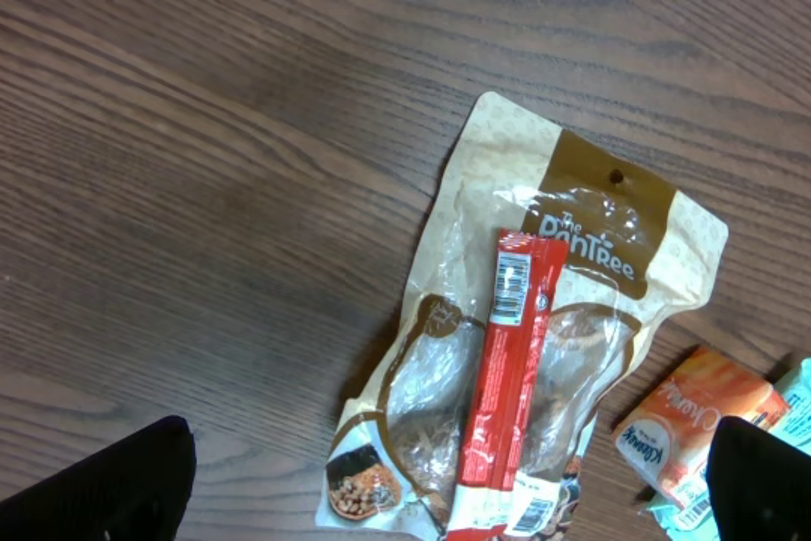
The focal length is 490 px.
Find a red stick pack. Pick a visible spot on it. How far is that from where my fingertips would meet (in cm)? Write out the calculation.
Where the fingertips would meet: at (438, 444), depth ≈ 9.5 cm
Red stick pack: at (529, 254), depth ≈ 22.1 cm
Ahead = object depth - fingertip depth = 22.1 - 9.5 = 12.6 cm
Right of the fingertips ≈ 4.0 cm
Down from the fingertips ≈ -4.1 cm
Total distance = √(ahead² + right² + down²) = √(12.6² + 4.0² + (-4.1)²) = 13.8 cm
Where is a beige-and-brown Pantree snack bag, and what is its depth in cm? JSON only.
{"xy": [533, 182], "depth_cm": 23.0}
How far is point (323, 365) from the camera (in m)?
0.254
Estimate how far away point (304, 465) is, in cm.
26.4
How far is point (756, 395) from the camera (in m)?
0.233
